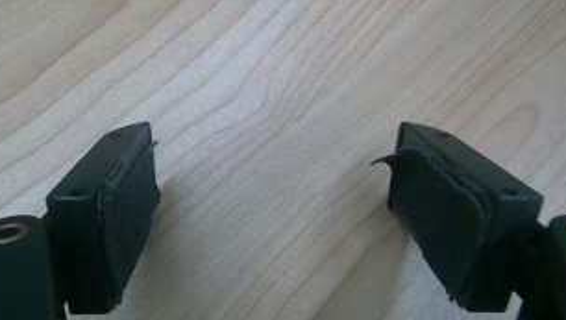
Estimate the camera's range to the surface at (87, 65).
Somewhere near 0.122 m.
Is the surface at (261, 54) more than 0.08 m from where the picture was taken?
yes
The surface at (8, 123) and the surface at (385, 258): distance?
It comes to 0.112 m.
From the camera's point of view, is the surface at (98, 293) or the surface at (8, 123) farther away?
The surface at (8, 123) sits farther back.
